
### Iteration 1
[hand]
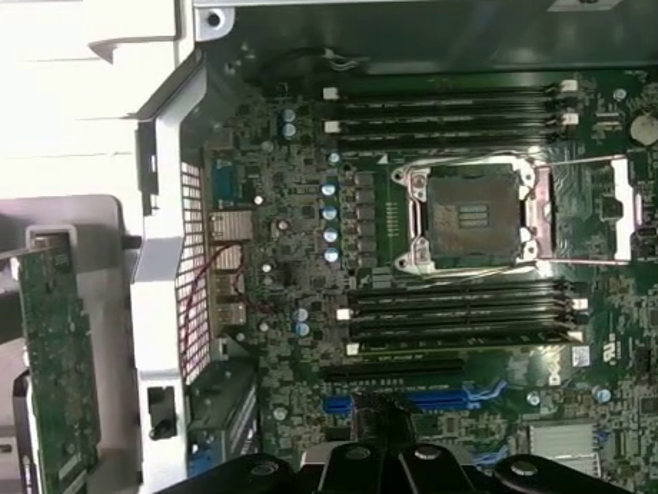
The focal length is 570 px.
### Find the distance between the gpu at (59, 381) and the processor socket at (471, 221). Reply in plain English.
The estimated distance from the processor socket at (471, 221) to the gpu at (59, 381) is 26 cm.

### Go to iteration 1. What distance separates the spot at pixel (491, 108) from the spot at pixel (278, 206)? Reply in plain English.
As the crow flies, the spot at pixel (491, 108) to the spot at pixel (278, 206) is 15 cm.


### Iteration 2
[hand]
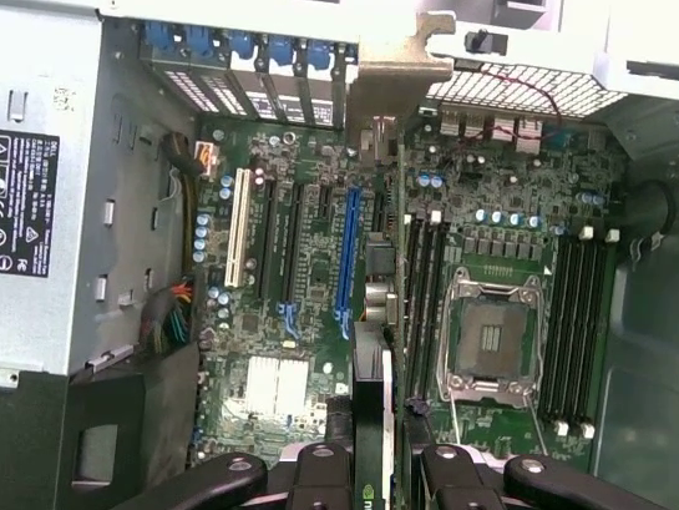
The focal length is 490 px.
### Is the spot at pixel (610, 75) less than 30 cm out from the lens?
yes


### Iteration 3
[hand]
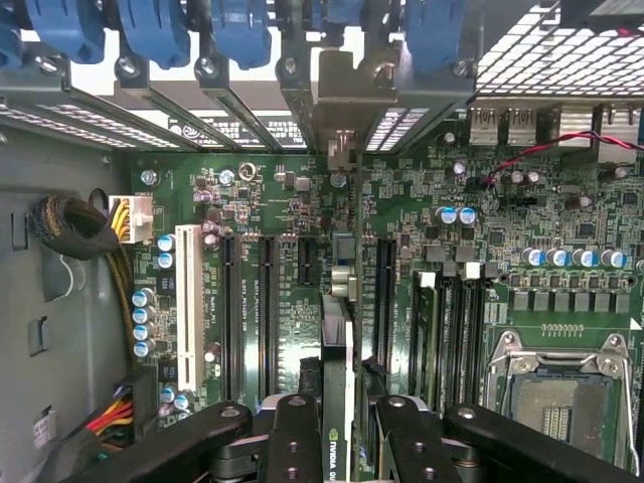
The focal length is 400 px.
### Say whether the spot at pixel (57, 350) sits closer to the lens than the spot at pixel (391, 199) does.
yes

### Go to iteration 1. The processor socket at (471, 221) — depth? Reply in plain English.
Measured from the camera, the processor socket at (471, 221) is 35 cm away.

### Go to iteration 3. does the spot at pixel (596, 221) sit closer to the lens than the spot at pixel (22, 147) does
no

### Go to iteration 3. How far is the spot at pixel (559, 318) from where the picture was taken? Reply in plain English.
The spot at pixel (559, 318) appears at a camera distance of 21 cm.

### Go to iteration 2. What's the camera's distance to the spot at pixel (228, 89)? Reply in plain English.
The depth of the spot at pixel (228, 89) is 30 cm.

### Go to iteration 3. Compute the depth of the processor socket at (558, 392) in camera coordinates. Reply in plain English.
The processor socket at (558, 392) is at a depth of 21 cm.

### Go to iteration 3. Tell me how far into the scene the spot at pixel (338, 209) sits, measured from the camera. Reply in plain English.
Relative to the camera, the spot at pixel (338, 209) sits at a depth of 21 cm.

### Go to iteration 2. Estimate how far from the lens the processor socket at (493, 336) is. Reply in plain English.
The distance between the lens and the processor socket at (493, 336) is 37 cm.

